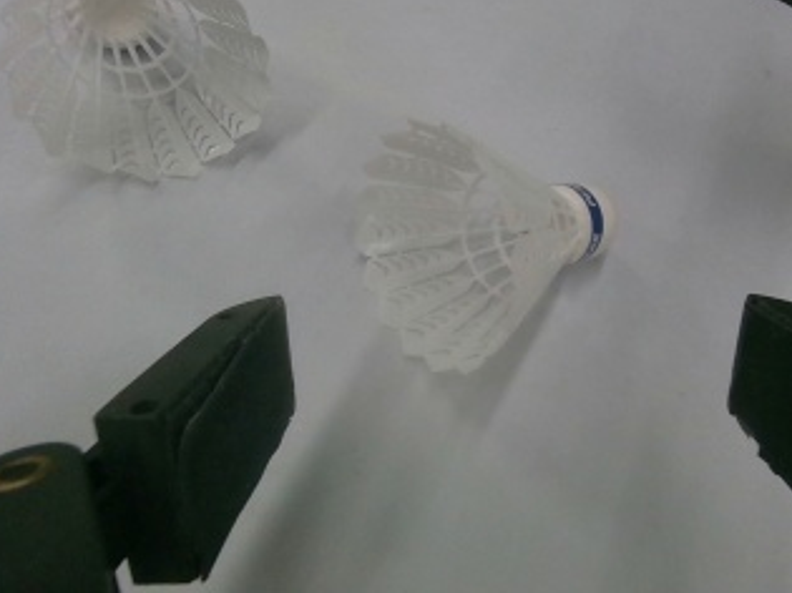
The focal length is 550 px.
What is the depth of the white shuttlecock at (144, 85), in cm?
16.1
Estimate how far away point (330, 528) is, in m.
0.131
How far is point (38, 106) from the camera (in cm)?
16.2
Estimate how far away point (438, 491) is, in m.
0.142
